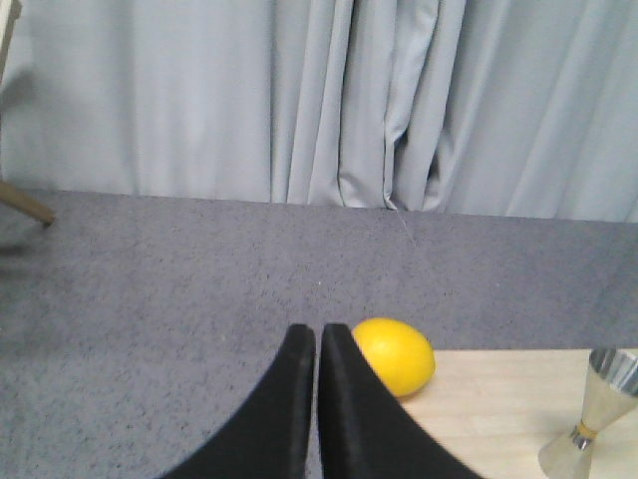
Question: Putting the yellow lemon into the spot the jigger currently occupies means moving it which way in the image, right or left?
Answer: right

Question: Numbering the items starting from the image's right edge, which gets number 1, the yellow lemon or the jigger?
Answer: the jigger

